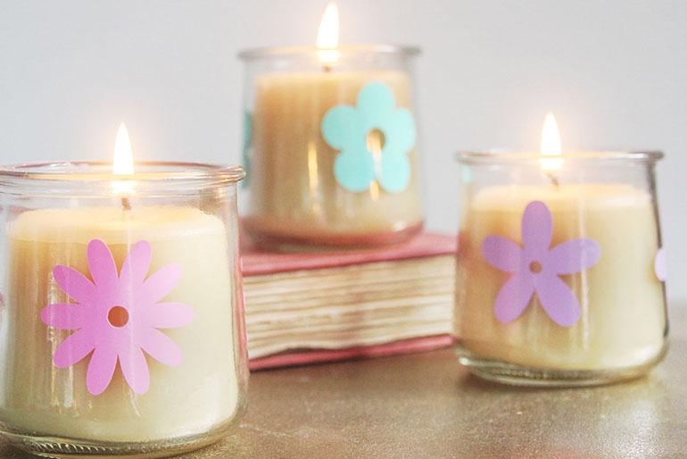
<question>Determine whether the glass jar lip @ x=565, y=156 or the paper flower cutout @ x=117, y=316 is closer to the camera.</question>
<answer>paper flower cutout</answer>
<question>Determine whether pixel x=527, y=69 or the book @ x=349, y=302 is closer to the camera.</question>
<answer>book @ x=349, y=302</answer>
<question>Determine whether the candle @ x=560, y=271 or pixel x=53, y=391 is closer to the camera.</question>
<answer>pixel x=53, y=391</answer>
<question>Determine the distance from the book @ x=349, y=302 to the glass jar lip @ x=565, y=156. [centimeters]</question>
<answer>9.6</answer>
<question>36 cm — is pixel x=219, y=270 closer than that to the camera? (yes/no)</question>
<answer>No.</answer>
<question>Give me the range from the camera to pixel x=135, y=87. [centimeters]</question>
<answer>68.1</answer>
